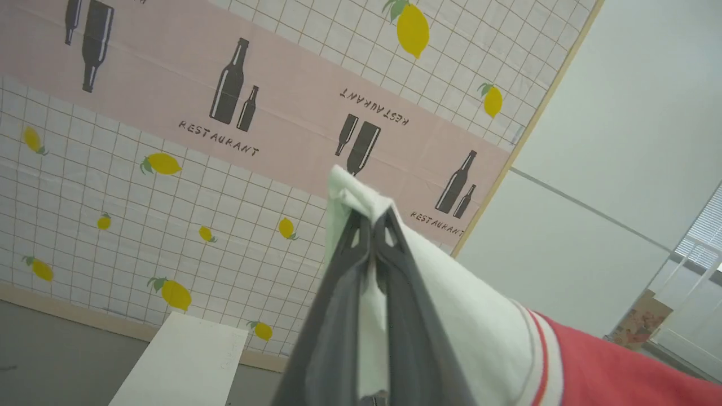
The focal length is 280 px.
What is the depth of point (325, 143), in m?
0.67
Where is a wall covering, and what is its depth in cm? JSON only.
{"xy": [170, 186], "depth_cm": 65.7}
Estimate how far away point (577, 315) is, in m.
1.27
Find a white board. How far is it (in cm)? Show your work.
Position in the image: (180, 366)
Edge pixels: (139, 358), (232, 382)
Apparent span = √((232 - 139)² + (382 - 358)²) = 96 px
Actual span ≈ 22.3 cm
Depth = focal length · actual span / apparent span = 280 · 22.3 / 96 = 65.0 cm
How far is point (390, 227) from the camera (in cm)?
10.2
